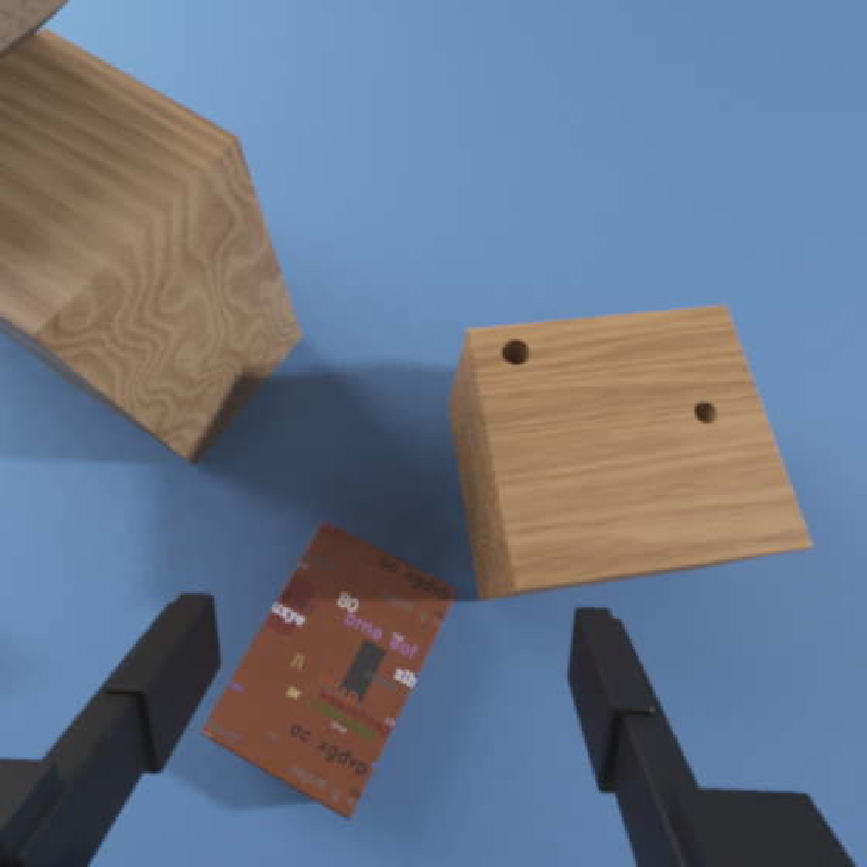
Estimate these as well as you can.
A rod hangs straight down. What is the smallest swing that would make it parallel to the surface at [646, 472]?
around 90°
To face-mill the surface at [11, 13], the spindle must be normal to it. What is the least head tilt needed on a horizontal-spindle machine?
around 36°
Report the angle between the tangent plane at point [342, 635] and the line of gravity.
around 90°
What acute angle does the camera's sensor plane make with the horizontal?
around 20°
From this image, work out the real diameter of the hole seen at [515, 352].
around 0.9 cm
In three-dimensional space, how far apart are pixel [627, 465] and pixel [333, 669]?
around 11.3 cm
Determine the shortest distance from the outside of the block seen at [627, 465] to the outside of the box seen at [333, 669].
around 1.0 cm
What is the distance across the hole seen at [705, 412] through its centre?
around 0.7 cm
